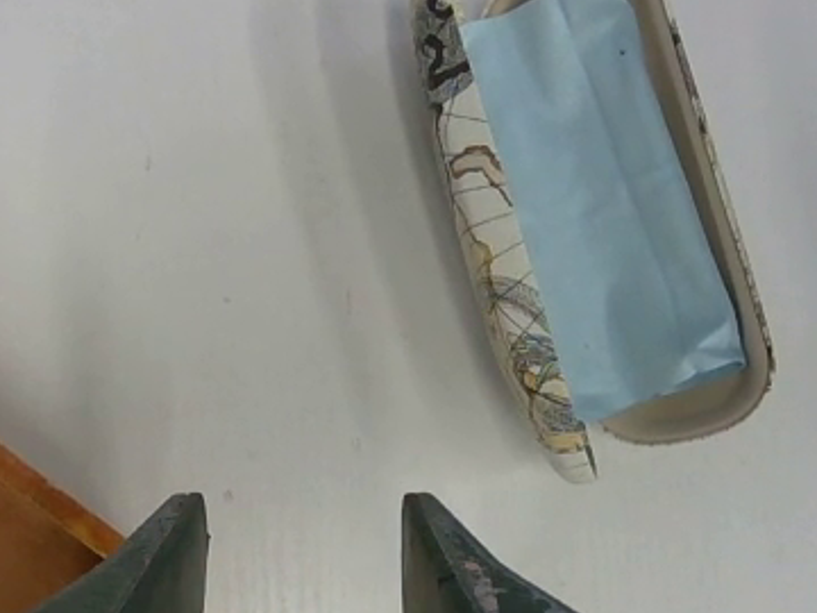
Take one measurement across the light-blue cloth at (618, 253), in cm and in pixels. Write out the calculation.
Actual span ≈ 13.2 cm
Opposite edges: (533, 1), (666, 394)
Span in pixels = √((666 − 533)² + (394 − 1)²) = 415 px
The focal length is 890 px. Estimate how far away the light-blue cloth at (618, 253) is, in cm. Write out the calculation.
Depth = focal length × actual span ÷ span in pixels = 890 × 13.2 ÷ 415 = 28.3 cm
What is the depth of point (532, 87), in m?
0.292
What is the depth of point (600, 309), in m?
0.287
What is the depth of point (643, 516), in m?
0.304
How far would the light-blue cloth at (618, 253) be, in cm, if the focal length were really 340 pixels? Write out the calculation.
Depth = focal length × actual span ÷ span in pixels = 340 × 13.2 ÷ 415 = 10.8 cm
